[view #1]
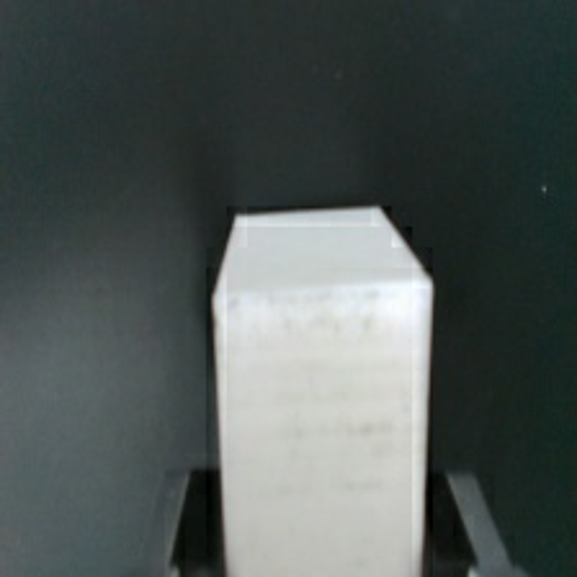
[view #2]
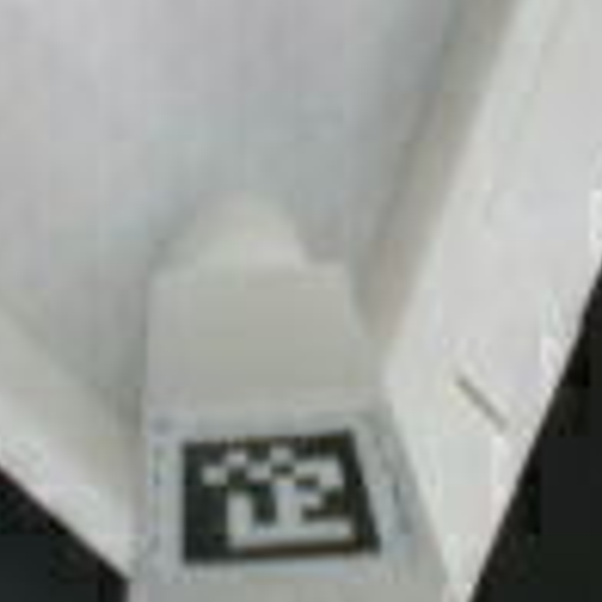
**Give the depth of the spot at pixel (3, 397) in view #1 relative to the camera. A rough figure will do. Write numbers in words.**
nine centimetres

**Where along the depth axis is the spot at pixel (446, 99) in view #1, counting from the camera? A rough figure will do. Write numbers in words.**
eight centimetres

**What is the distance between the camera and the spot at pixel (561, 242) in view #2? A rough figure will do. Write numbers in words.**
eighteen centimetres

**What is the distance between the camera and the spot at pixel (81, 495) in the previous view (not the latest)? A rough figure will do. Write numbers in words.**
ten centimetres

